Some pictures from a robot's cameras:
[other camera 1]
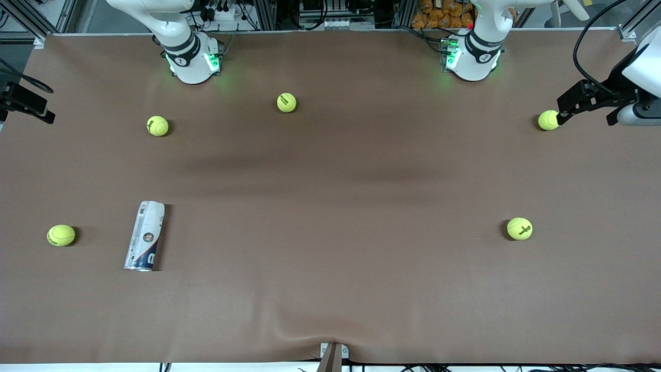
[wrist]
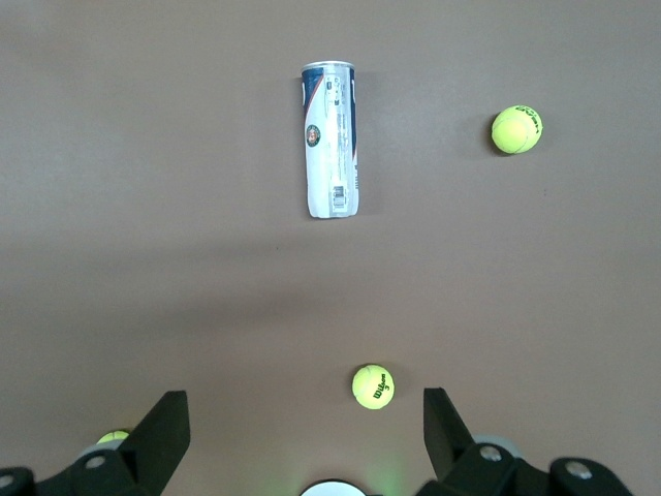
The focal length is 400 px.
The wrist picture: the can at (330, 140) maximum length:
20.7 cm
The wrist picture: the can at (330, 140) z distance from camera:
54.4 cm
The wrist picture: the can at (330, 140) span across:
7.2 cm
